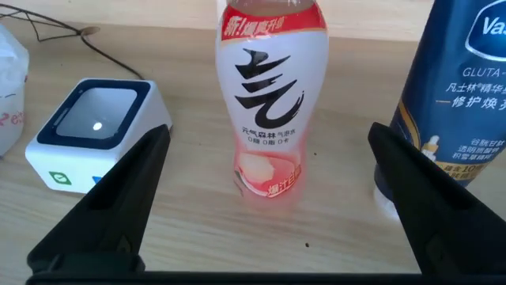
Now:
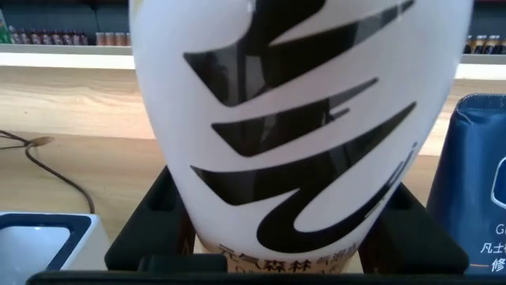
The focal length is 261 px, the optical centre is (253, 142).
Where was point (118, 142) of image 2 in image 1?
[156, 30]
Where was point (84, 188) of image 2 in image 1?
[136, 70]
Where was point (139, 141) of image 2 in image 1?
[175, 29]
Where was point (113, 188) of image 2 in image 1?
[159, 71]
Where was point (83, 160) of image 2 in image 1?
[129, 47]
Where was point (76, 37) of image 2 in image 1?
out of view
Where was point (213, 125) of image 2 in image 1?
moved
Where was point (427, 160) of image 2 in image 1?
hidden
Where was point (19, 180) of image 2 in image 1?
[83, 63]
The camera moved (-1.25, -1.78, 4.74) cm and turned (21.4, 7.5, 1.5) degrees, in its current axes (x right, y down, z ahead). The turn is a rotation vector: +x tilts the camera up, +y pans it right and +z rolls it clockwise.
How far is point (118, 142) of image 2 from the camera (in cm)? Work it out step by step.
Same point in image 1: (156, 30)
Lens distortion: small
Corrected for the turn = (156, 30) rotated by (-21.4, -7.5, -1.5) degrees = (123, 134)
Shift in y = 134 − 142 = -8 px, too small to triangulate
Estimated depth ≈ 48.2 cm
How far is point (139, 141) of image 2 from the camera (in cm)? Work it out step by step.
Same point in image 1: (175, 29)
Lens distortion: small
Corrected for the turn = (175, 29) rotated by (-21.4, -7.5, -1.5) degrees = (142, 133)
Shift in y = 133 − 141 = -8 px, too small to triangulate
Estimated depth ≈ 48.6 cm
